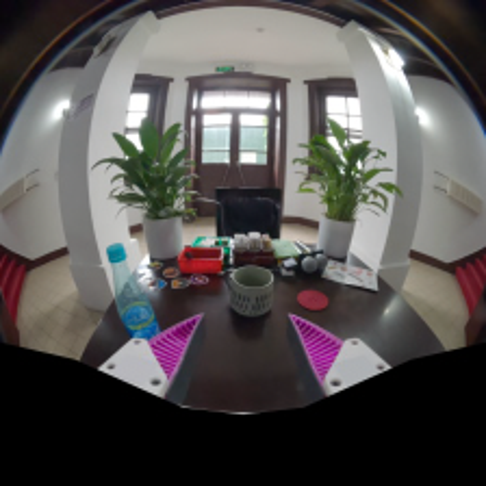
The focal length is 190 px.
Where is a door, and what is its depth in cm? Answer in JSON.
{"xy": [235, 139], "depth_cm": 325.3}
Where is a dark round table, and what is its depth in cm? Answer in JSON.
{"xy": [244, 359], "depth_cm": 30.9}
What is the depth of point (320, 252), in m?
0.636
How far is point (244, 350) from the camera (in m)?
0.331
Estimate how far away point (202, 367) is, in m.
0.283
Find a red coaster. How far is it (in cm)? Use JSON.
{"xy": [313, 300], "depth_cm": 47.5}
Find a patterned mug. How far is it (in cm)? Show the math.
Location: (252, 289)
Opposite edges: (228, 291), (272, 291)
Apparent span = 272 - 228 = 44 px
True span ≈ 9.7 cm
Distance from the camera = focal length · true span / apparent span = 190 · 9.7 / 44 = 41.9 cm
